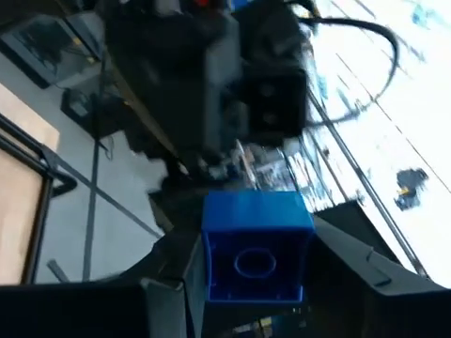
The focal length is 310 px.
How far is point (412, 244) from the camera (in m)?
3.02
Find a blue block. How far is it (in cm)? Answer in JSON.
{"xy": [257, 222], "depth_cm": 8.2}
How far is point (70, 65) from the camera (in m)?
2.19
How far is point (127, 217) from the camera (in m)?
2.83
